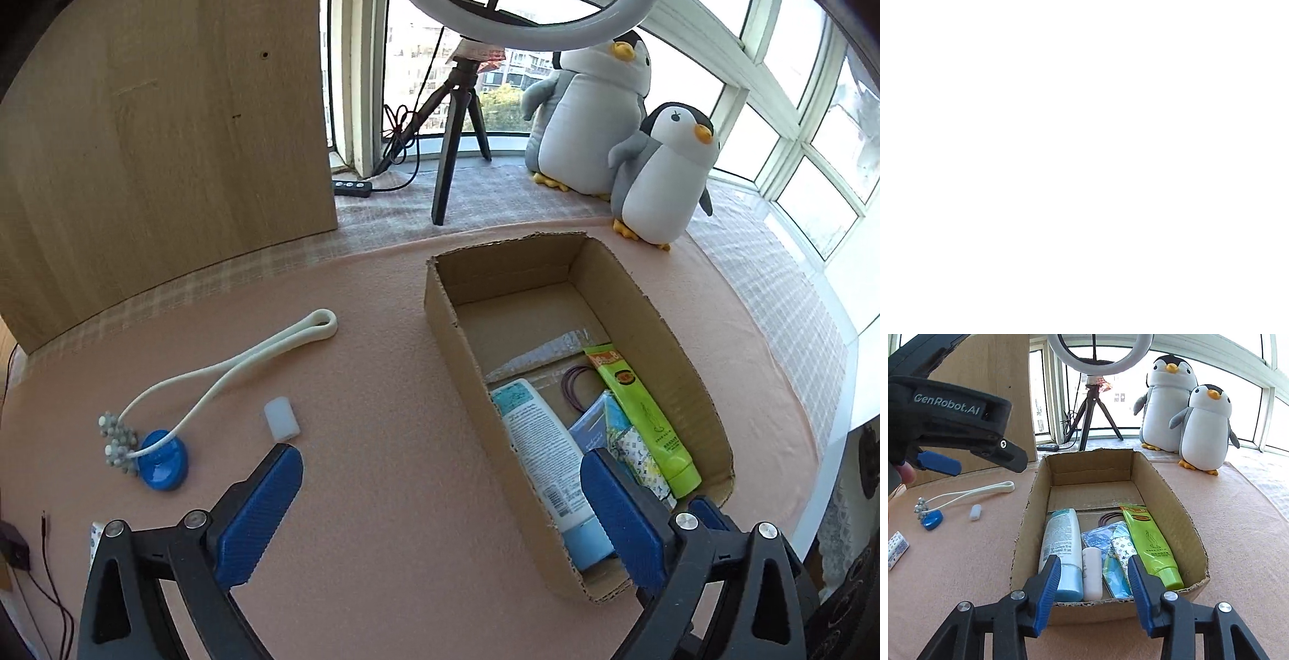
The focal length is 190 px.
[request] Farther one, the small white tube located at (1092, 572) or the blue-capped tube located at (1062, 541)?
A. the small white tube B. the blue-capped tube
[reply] B
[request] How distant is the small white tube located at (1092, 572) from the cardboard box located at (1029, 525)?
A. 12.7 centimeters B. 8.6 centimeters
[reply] B
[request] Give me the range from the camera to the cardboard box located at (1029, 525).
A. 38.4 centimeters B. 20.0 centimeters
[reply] B
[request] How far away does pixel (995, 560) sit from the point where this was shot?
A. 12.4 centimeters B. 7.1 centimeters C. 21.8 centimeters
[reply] C
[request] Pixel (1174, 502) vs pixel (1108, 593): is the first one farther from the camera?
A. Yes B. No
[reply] A
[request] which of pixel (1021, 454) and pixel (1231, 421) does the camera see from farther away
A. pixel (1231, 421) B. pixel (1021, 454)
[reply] A
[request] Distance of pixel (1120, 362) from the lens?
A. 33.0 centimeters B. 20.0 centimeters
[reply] A
